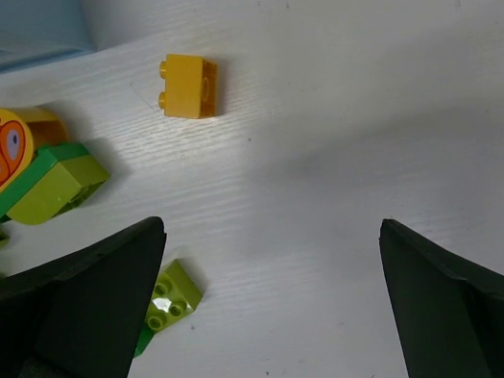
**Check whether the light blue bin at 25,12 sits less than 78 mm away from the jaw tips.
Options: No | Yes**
No

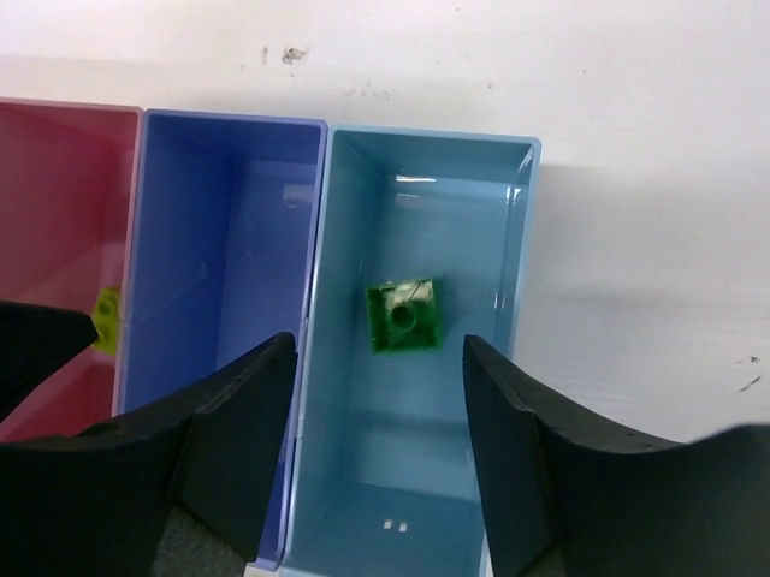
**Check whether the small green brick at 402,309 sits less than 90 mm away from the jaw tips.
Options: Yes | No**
Yes

